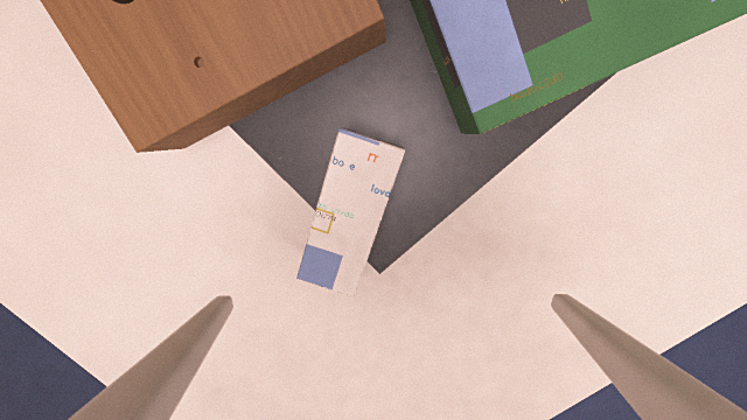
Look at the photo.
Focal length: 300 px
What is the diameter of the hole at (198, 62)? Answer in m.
0.005 m.
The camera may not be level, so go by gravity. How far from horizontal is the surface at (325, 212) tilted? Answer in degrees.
0 degrees.
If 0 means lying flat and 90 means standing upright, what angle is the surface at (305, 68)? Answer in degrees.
89 degrees.
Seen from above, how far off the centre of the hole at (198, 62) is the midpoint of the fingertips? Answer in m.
0.132 m.
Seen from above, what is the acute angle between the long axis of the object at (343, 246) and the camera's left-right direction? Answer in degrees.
72 degrees.
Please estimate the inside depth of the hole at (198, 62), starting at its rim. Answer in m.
0.003 m.
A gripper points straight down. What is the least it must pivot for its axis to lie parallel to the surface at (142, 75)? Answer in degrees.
90 degrees.
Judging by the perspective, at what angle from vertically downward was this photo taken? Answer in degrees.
15 degrees.
